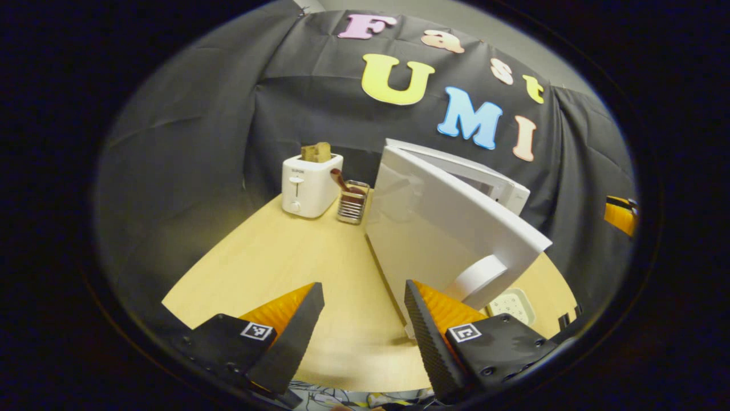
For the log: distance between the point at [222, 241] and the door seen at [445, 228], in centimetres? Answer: Around 45.9 cm.
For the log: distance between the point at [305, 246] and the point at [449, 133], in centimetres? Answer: Around 84.8 cm.
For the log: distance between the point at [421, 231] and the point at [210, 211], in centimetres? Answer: Around 81.1 cm.
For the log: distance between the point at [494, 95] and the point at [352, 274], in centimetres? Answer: Around 115.3 cm.
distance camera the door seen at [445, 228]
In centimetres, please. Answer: Roughly 19.6 cm.
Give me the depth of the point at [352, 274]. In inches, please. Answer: 13.7 in.
